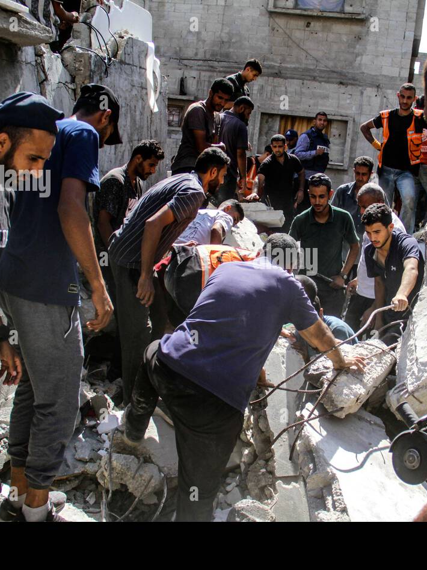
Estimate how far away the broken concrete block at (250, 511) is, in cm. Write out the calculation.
Opposite edges: (227, 515), (275, 515)
Actual size ~ 25.0 cm
Size in pixels = 275 - 227 = 48 px
Focal length ~ 550 px
Distance = focal length * actual size / size in pixels = 550 * 25.0 / 48 = 286.5 cm
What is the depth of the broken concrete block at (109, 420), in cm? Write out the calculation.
Opposite edges: (96, 430), (123, 412)
Actual size ~ 22.2 cm
Size in pixels = sqrt((123 - 96)**2 + (430 - 412)**2) = 32 px
Distance = focal length * actual size / size in pixels = 550 * 22.2 / 32 = 381.6 cm
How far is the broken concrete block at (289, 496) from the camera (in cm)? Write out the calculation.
Opposite edges: (291, 477), (291, 522)
Actual size ~ 26.3 cm
Size in pixels = 522 - 477 = 45 px
Distance = focal length * actual size / size in pixels = 550 * 26.3 / 45 = 321.4 cm
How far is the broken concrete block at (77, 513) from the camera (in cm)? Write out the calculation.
Opposite edges: (65, 503), (96, 521)
Actual size ~ 19.8 cm
Size in pixels = sqrt((96 - 65)**2 + (521 - 503)**2) = 36 px
Distance = focal length * actual size / size in pixels = 550 * 19.8 / 36 = 302.5 cm
